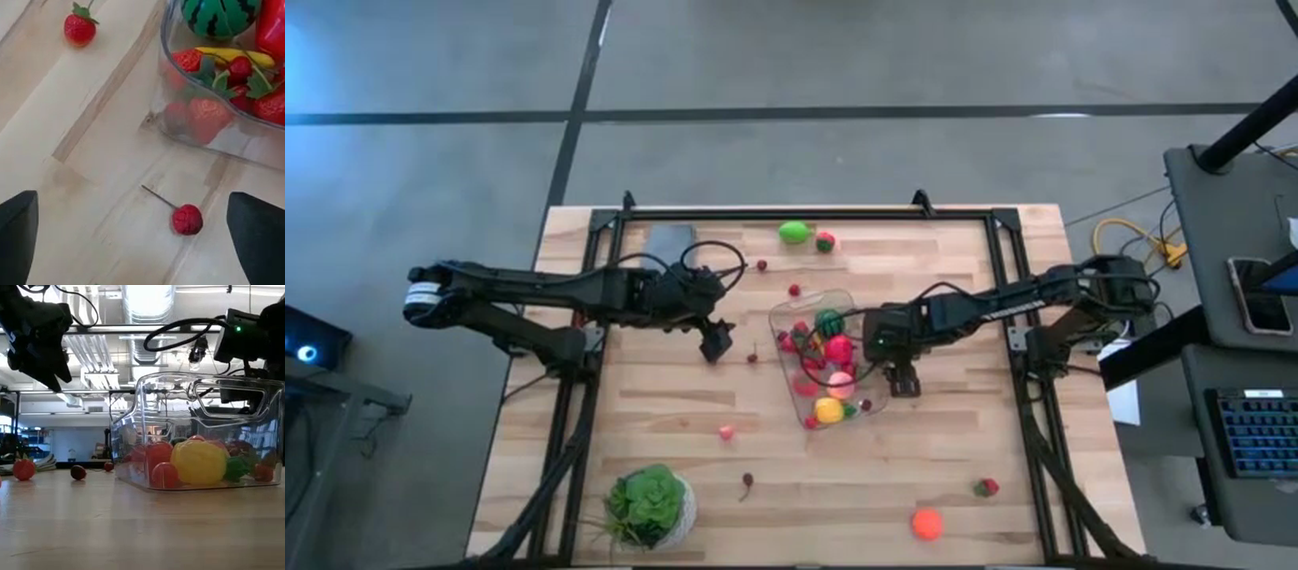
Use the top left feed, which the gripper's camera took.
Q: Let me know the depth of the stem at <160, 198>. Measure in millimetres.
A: roughly 265 mm
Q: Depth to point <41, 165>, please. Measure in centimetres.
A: roughly 25.9 cm
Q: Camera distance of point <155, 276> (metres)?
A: roughly 0.247 m
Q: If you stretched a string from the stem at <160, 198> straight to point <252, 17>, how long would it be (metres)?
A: roughly 0.154 m
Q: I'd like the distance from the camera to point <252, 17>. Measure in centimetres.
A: roughly 27.7 cm
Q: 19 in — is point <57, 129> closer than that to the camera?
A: yes
